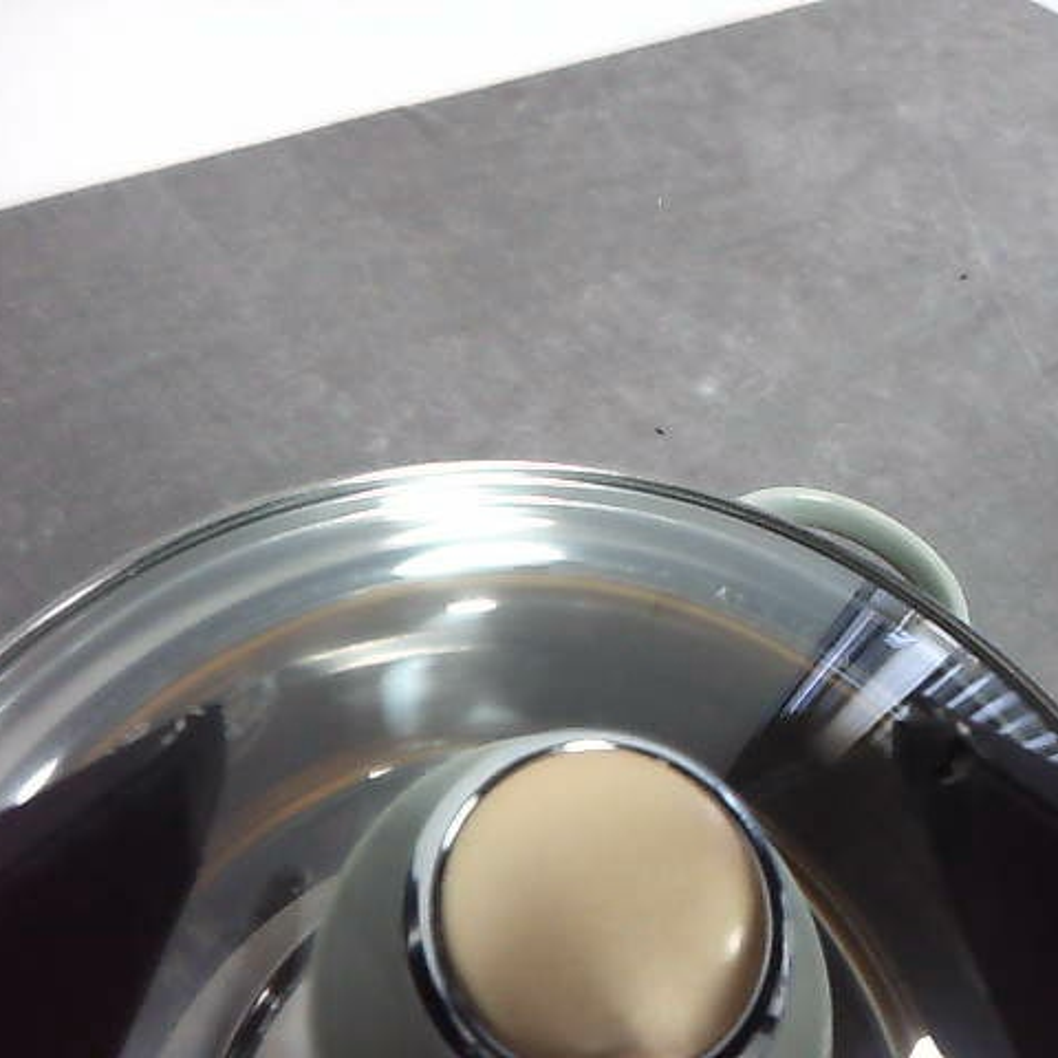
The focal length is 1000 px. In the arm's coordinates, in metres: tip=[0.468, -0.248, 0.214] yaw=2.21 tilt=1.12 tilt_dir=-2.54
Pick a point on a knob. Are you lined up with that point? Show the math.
Knob: at (605, 909)
Going straight down, the gripper lands at: (564, 732)
Error right in the image ≈ 0.004 m
Error up in the image ≈ -0.023 m
Image right, in the arm's axes = (cos(yaw), sin(yaw)) = (cos(2.21), sin(2.21)) = (-0.597, 0.803)
Image up, in the arm's axes = (-sin(yaw), cos(yaw)) = (-0.803, -0.597)
Move = error right × image right + error up × image up = 0.004 × (-0.597, 0.803) + (-0.023) × (-0.803, -0.597) = (0.016, 0.017) m
Target = tip + move = (0.468, -0.248) + (0.016, 0.017) = (0.484, -0.231) m
Length of the move = √(0.016² + 0.017²) = 0.023 m
Lined up (within 0.02 m)? 0.023 ≥ 0.02, so no
